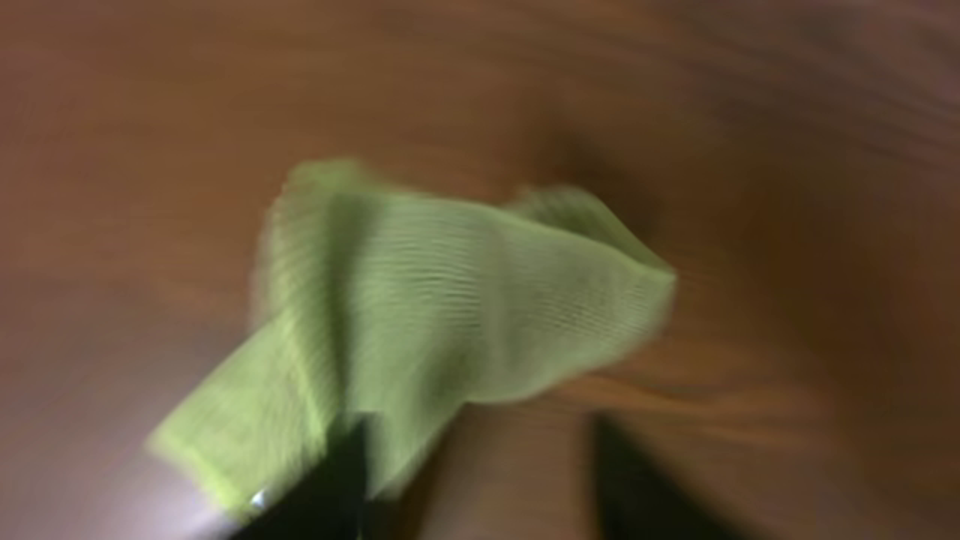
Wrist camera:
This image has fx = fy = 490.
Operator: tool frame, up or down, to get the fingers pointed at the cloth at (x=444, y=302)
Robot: Shift down.
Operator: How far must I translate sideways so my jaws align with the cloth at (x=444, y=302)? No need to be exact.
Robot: It's 2 centimetres to the left.
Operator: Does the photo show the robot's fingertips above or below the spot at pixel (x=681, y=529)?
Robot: The robot's fingertips appear above the spot at pixel (x=681, y=529) in the photo.
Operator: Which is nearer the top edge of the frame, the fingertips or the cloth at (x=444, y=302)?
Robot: The cloth at (x=444, y=302) is closer to the top edge than the fingertips.
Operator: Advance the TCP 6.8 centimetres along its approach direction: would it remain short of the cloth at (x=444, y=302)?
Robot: Yes.
